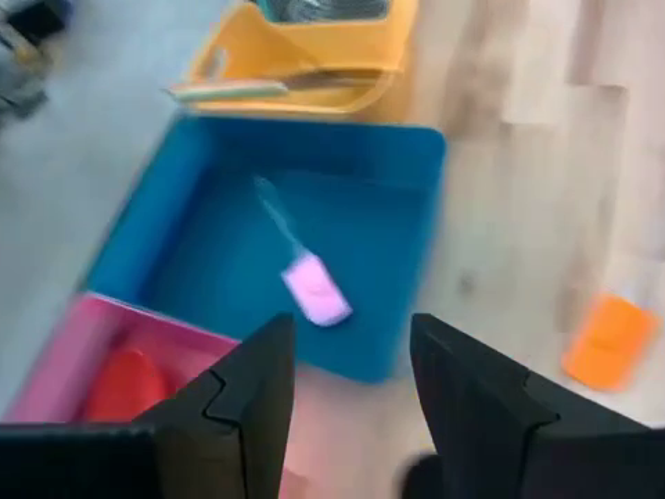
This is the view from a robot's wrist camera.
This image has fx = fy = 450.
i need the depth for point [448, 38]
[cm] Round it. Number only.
46
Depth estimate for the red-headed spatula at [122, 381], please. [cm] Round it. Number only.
36
